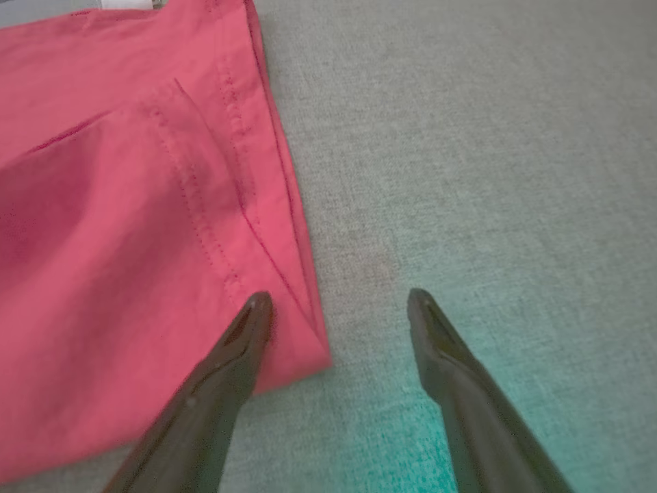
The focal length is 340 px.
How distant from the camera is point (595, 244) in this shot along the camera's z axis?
0.127 m

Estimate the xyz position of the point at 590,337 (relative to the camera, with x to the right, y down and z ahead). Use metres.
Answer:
(0.091, 0.031, 0.111)

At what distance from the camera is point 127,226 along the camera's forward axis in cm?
10.5

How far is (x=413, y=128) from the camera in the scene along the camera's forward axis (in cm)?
15.1

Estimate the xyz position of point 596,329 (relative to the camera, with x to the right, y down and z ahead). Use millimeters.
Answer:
(94, 29, 113)

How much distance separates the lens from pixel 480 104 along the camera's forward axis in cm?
15.9

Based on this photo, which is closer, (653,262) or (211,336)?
(211,336)

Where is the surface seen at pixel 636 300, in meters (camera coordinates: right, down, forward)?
(0.113, 0.020, 0.117)

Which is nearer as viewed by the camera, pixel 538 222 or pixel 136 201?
pixel 136 201

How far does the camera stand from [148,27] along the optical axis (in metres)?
0.181

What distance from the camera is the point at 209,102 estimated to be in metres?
0.145

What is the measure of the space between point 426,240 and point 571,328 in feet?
0.191

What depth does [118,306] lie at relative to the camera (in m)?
0.101

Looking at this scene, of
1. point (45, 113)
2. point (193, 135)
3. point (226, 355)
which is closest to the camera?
point (226, 355)

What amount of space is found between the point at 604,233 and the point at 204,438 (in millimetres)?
154

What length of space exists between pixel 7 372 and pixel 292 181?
0.348 feet

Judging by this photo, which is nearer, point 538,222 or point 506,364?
point 506,364

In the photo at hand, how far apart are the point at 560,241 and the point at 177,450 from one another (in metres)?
0.141

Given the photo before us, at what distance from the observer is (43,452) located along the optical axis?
8.6 cm

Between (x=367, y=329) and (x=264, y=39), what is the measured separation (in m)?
0.156

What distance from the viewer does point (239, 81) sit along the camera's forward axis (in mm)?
149

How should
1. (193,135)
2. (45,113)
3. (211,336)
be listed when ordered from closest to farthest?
(211,336)
(193,135)
(45,113)

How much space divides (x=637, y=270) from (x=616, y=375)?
43mm
